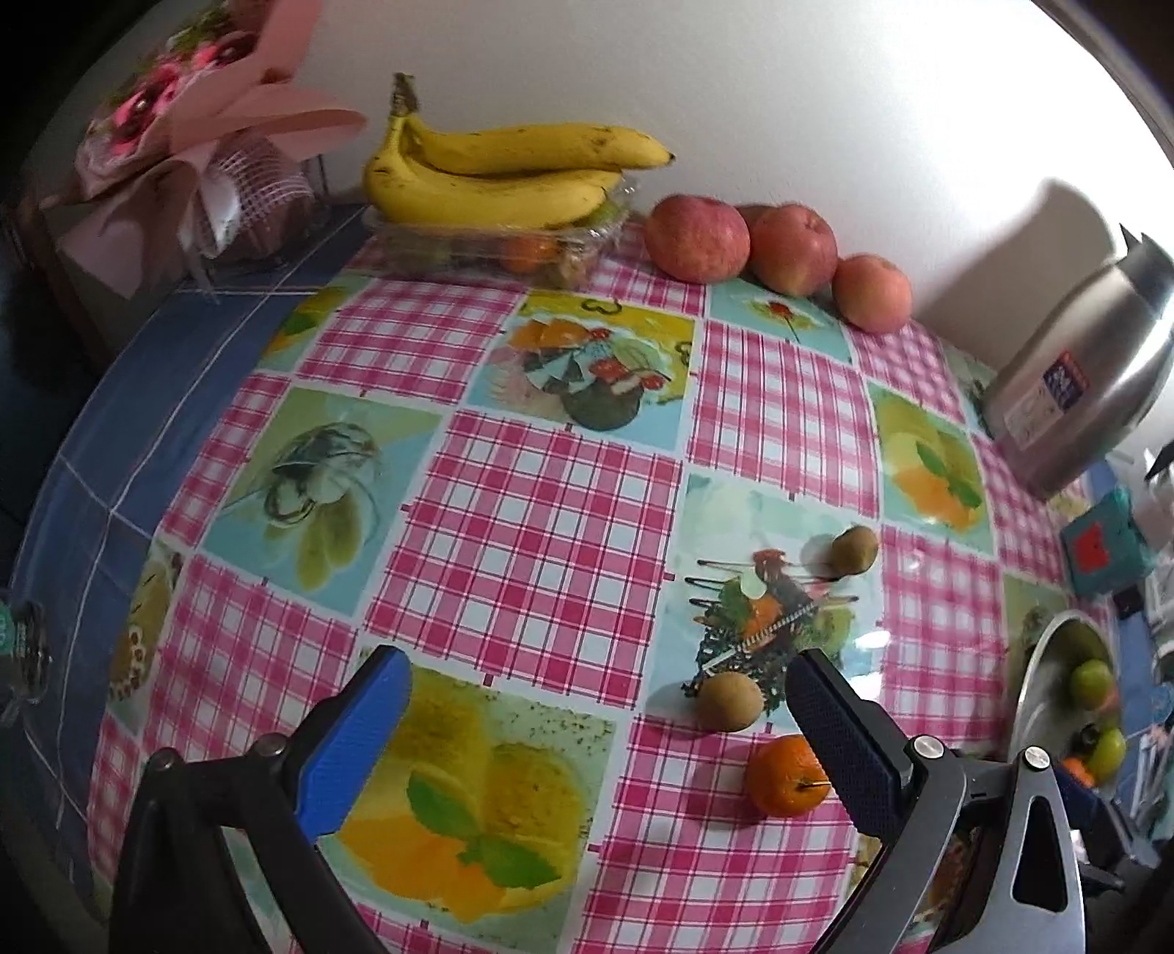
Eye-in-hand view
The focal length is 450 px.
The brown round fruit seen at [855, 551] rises 2.2 centimeters from the table.
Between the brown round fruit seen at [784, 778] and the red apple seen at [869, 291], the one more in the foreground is the brown round fruit.
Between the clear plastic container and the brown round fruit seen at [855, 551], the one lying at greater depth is the clear plastic container.
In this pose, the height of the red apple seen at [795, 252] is 6.3 centimeters.
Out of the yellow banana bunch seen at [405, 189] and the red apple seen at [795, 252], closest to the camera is the yellow banana bunch.
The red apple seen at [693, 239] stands 5.9 centimeters high.
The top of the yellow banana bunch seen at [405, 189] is 9.2 centimeters above the table.
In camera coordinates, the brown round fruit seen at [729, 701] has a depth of 16.4 centimeters.
